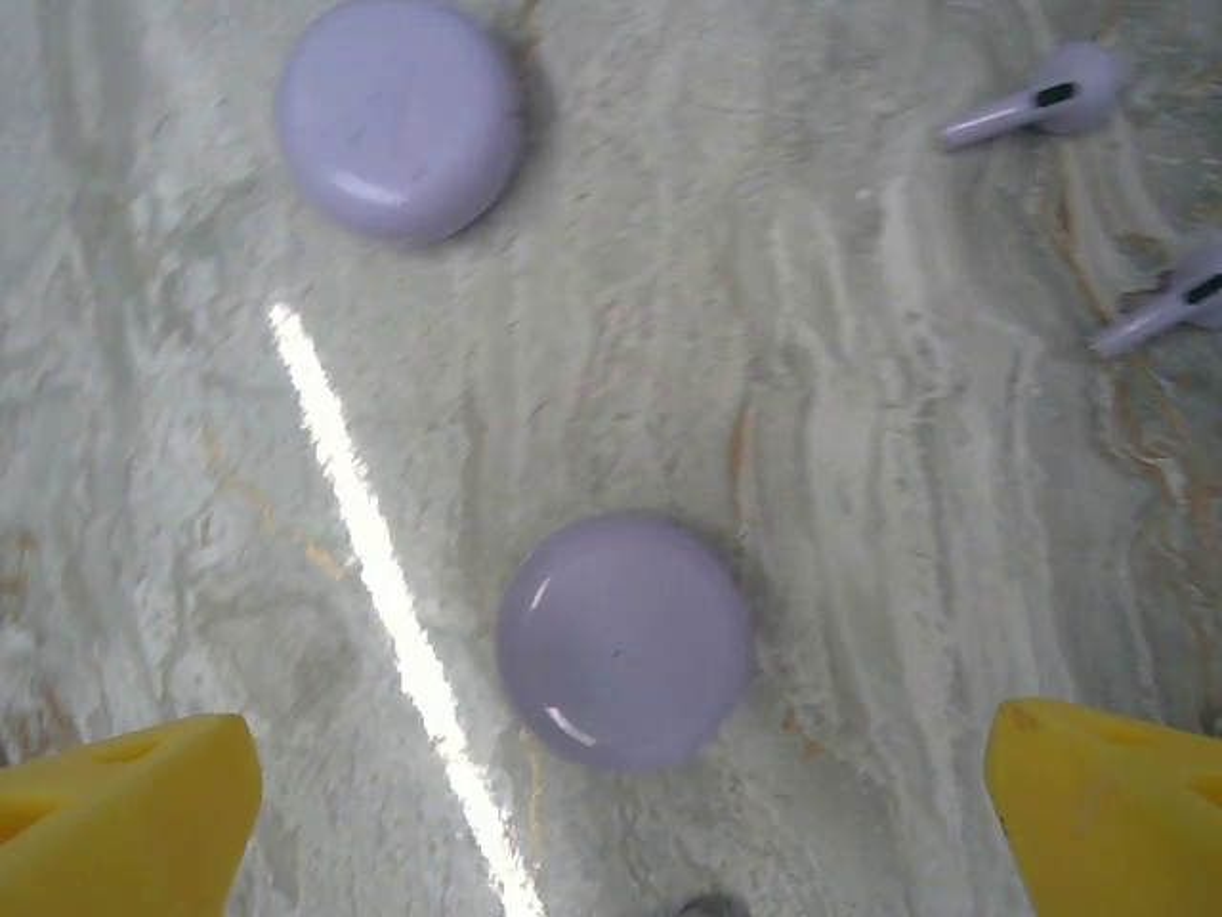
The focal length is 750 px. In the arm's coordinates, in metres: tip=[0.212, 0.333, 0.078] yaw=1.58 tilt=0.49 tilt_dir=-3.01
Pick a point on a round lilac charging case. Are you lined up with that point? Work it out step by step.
Round lilac charging case: pixel (625, 640)
Spot straight below the gripper: (638, 658)
Offset right in the picture ≈ -0.003 m
Offset up in the picture ≈ 0.004 m
Picture right, in the arm's axes = (cos(yaw), sin(yaw)) = (cos(1.58), sin(1.58)) = (-0.009, 1.000)
Picture up, in the arm's axes = (-sin(yaw), cos(yaw)) = (-1.000, -0.009)
Move = offset right × picture right + offset up × picture up = -0.003 × (-0.009, 1.000) + 0.004 × (-1.000, -0.009) = (-0.004, -0.003) m
Goal = tip + move = (0.212, 0.333) + (-0.004, -0.003) = (0.208, 0.330) m
Length of the move = √((-0.004)² + (-0.003)²) = 0.005 m
Lined up (within 0.02 m)? 0.005 < 0.02, so yes
